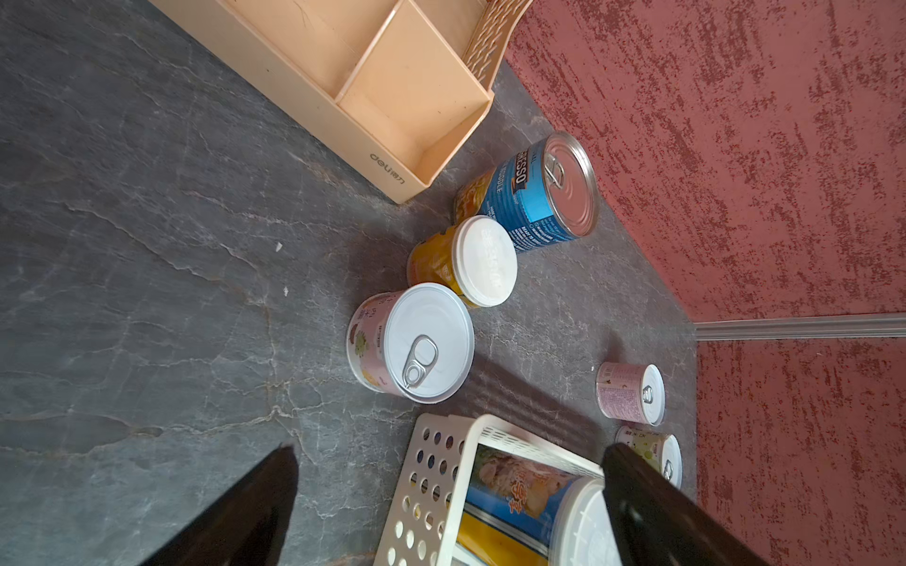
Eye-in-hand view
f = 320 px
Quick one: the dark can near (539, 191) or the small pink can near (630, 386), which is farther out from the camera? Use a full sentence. Seen from the camera, of the small pink can near (630, 386) and the dark can near (539, 191) the further one is the small pink can.
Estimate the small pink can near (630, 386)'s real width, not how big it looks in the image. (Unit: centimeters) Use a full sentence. To fit around the small pink can near (630, 386), the fingers should spread 9.7cm.
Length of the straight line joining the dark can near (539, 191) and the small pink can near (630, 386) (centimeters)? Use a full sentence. The distance separating the dark can near (539, 191) and the small pink can near (630, 386) is roughly 31.8cm.
